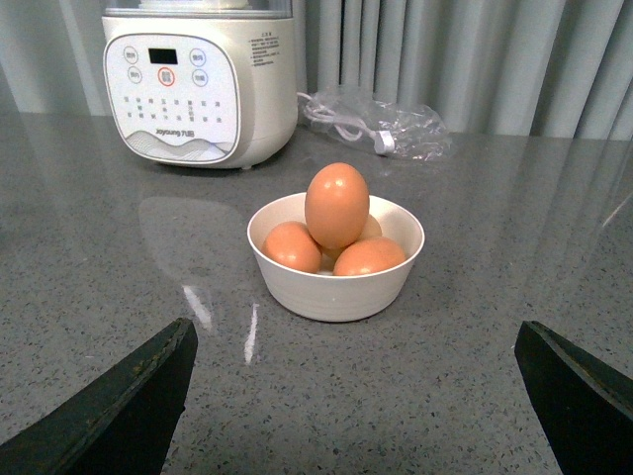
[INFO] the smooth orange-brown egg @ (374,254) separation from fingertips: 150 mm.
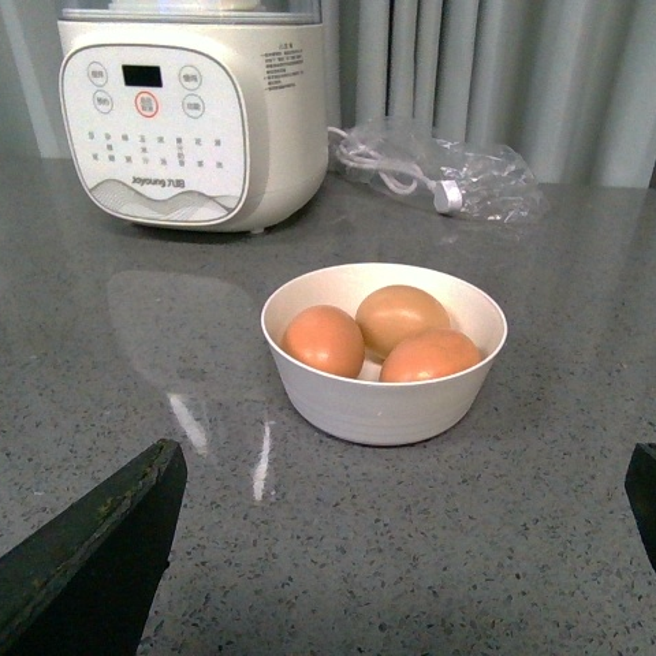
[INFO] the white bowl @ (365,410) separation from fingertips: 127 mm.
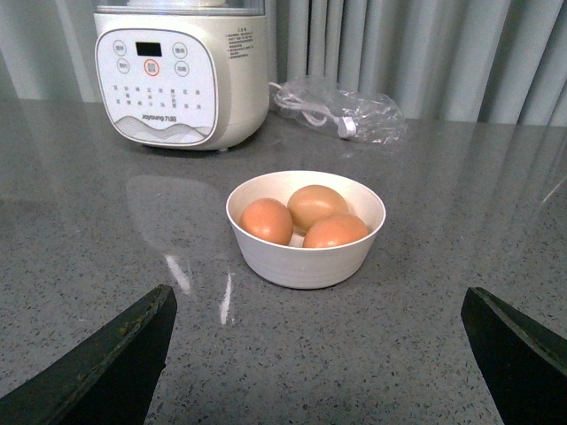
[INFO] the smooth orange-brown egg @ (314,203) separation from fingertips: 183 mm.
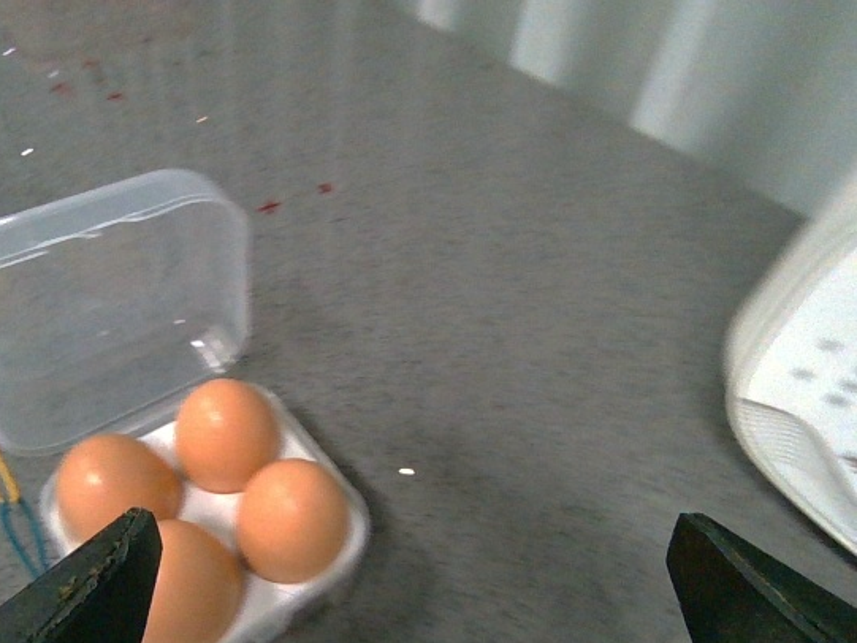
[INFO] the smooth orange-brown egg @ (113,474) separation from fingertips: 146 mm.
